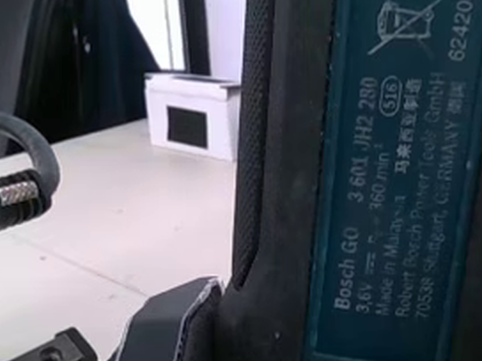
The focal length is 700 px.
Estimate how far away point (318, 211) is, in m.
0.070
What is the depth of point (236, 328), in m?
0.080
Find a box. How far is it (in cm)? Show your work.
Position in the image: (194, 110)
Edge pixels: (189, 150), (194, 74)
Size in the image = sqrt((194 - 189)^2 + (150 - 74)^2) = 76 px
Physical size: about 7.9 cm
Depth = focal length * physical size / size in the image = 700 * 7.9 / 76 = 72.8 cm
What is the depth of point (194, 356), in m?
0.077
